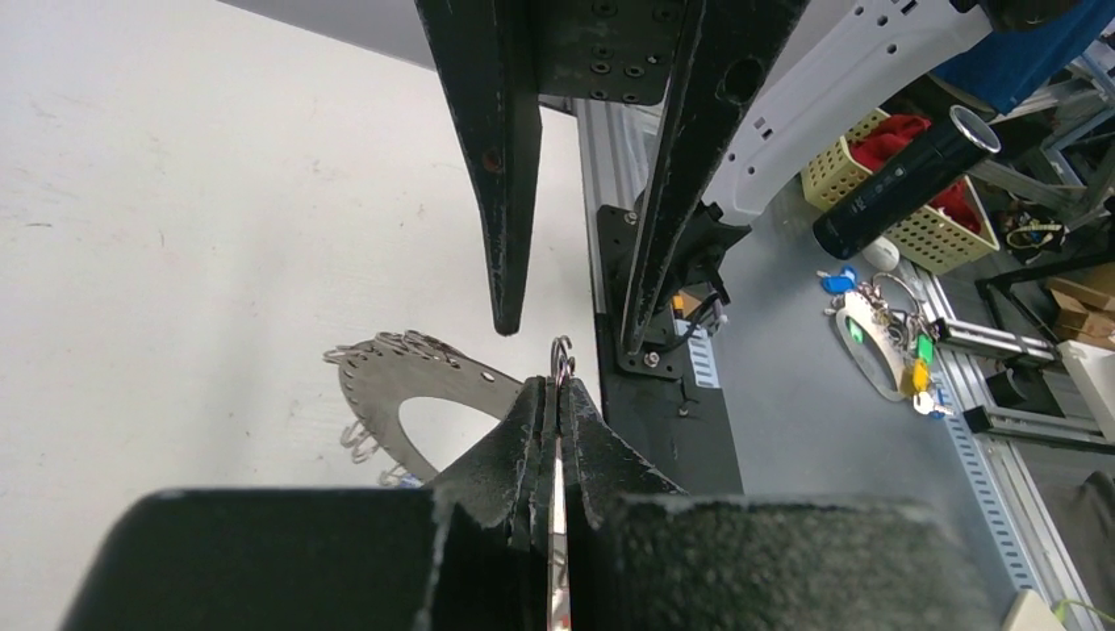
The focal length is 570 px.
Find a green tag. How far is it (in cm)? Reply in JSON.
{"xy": [923, 338], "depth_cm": 72.9}
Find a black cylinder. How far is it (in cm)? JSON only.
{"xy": [957, 141], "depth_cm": 61.0}
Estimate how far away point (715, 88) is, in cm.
12.0
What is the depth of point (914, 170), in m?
0.651
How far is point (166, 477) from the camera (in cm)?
33.4
